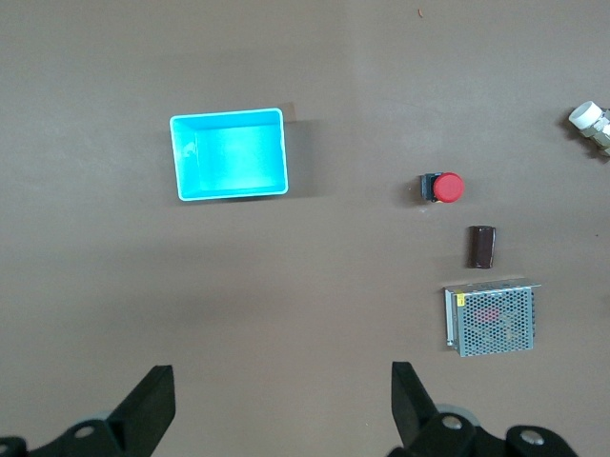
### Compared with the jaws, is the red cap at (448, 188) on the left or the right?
Confirmed: right.

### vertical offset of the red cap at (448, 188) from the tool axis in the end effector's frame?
Shift 3.6 inches up.

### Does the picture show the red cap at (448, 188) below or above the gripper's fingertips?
The red cap at (448, 188) appears above the gripper's fingertips in the picture.

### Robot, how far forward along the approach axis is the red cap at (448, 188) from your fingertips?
12.6 inches in the pointing direction.

